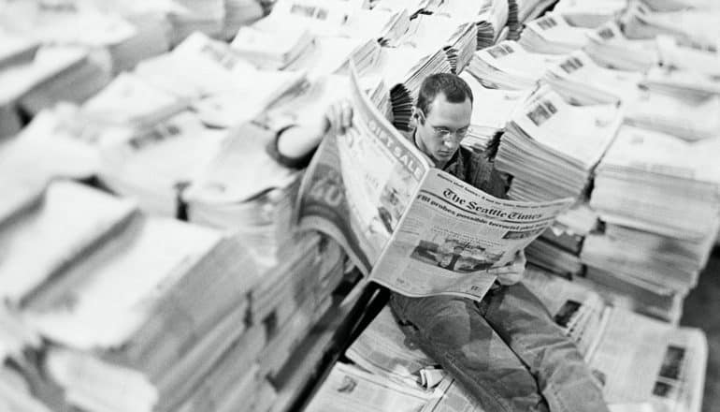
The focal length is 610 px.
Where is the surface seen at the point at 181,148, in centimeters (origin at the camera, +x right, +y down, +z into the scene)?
(-36, -12, 123)

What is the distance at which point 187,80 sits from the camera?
137 cm

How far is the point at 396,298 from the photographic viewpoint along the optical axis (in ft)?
5.73

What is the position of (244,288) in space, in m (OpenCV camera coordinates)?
(-0.21, 0.15, 1.11)

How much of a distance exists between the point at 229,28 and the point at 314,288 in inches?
30.8

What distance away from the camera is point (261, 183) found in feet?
3.99

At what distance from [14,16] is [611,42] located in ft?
6.99

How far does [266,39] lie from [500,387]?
1.11 meters

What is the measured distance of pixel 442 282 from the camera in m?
1.45

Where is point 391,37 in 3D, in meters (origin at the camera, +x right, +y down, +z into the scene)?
(0.10, -0.55, 2.01)

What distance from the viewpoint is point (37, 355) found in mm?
1000

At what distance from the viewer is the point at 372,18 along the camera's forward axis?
2.03 metres

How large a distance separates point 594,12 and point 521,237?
1634 millimetres

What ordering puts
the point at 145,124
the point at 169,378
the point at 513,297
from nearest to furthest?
the point at 169,378 → the point at 145,124 → the point at 513,297

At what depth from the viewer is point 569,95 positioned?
7.15 ft

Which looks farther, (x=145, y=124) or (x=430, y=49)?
(x=430, y=49)

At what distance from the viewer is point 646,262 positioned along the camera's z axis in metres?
1.96

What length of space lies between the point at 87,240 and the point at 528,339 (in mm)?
1215

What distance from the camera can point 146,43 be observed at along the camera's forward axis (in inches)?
55.4

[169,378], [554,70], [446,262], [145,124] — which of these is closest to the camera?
[169,378]

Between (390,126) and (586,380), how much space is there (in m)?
0.94

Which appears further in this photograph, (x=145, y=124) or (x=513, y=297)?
(x=513, y=297)

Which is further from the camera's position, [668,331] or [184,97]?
[668,331]
